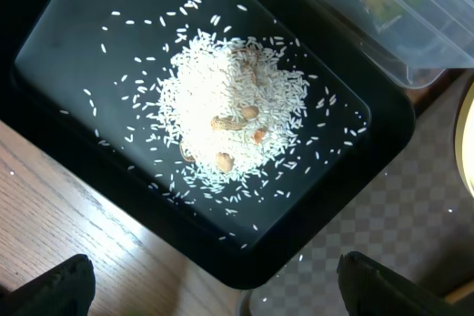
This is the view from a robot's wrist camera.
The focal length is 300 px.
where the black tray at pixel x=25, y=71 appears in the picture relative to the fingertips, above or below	above
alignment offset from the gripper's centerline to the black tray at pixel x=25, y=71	15 cm to the left and 4 cm up
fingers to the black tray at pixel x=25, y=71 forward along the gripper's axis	17 cm
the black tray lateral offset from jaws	15 cm to the left
